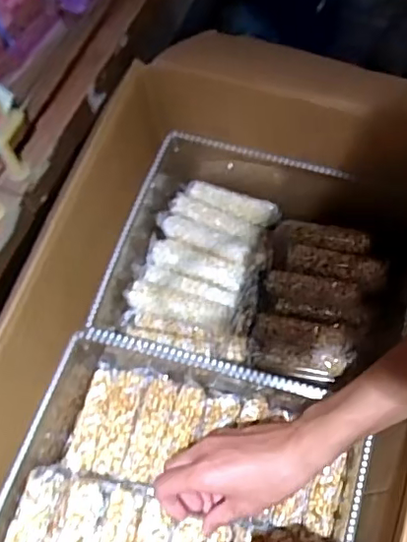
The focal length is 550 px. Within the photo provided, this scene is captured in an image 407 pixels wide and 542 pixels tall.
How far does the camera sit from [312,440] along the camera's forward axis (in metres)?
0.397

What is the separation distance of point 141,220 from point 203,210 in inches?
2.79

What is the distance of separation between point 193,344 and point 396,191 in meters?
0.276

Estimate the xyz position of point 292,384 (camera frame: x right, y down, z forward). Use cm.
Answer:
(8.4, 10.7, 50.1)

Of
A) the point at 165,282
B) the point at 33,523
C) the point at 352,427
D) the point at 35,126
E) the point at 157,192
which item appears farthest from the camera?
the point at 157,192

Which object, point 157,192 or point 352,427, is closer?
point 352,427

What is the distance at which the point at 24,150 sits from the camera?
545mm

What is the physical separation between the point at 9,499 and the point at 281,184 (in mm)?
438

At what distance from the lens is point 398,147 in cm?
54.7

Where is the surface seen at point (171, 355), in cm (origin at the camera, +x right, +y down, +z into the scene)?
(-2.7, 8.2, 52.8)

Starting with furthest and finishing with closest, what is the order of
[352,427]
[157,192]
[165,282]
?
[157,192], [165,282], [352,427]

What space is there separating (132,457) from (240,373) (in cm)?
13.3

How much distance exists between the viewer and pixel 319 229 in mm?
636

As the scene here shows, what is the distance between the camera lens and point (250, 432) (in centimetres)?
44.2

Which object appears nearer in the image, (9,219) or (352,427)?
(352,427)

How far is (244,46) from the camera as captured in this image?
2.211ft

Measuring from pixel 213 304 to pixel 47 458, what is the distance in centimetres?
21.9

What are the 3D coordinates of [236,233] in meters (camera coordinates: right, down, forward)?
(0.040, -0.039, 0.635)

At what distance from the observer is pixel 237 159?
672mm

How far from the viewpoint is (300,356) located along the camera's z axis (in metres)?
0.638

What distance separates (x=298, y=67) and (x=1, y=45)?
11.34 inches

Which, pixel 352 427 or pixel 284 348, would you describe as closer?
pixel 352 427

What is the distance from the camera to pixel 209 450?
0.441m
